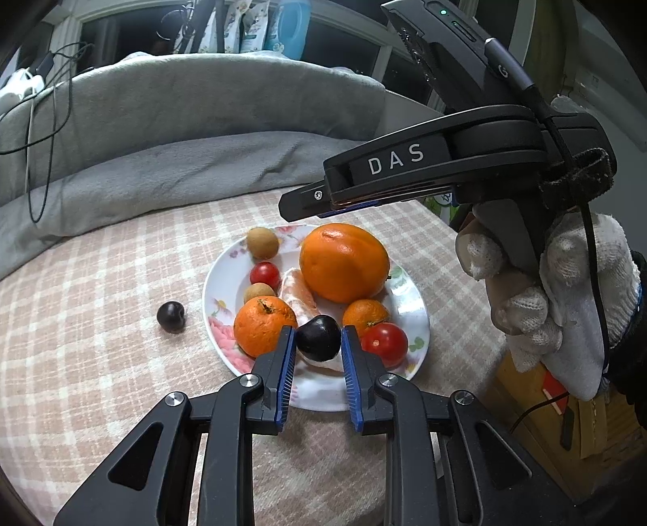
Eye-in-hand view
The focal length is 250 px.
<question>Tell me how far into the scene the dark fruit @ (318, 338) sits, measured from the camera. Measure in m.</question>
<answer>The dark fruit @ (318, 338) sits about 0.125 m away.</answer>
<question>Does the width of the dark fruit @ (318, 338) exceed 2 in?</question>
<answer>no</answer>
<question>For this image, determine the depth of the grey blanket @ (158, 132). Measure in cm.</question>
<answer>About 24.0 cm.</answer>
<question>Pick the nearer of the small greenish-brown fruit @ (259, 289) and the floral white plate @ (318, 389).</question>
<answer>I'd say the floral white plate.</answer>
